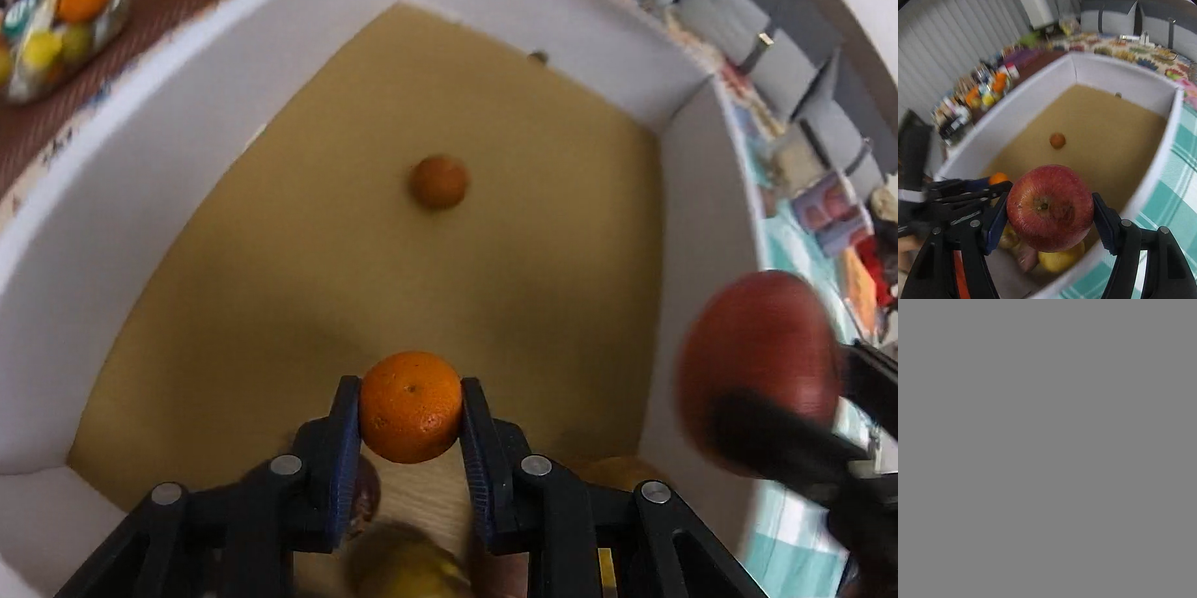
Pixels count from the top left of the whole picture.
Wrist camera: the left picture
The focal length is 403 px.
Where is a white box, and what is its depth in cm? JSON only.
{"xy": [87, 193], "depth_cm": 10.8}
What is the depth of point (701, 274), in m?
0.212
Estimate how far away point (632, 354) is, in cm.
23.0
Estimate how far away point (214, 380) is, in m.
0.171
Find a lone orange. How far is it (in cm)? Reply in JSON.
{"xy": [439, 182], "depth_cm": 21.3}
